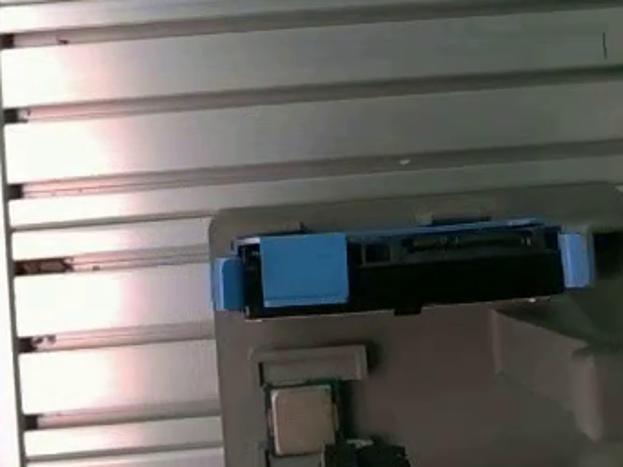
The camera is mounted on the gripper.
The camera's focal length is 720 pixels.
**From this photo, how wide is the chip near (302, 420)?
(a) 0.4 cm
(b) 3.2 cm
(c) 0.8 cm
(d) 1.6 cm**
b

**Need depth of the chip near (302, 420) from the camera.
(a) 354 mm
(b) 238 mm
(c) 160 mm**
a

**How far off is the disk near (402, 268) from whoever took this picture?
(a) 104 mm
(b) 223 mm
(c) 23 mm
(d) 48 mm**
b

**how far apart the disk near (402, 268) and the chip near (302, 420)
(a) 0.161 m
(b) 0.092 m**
a

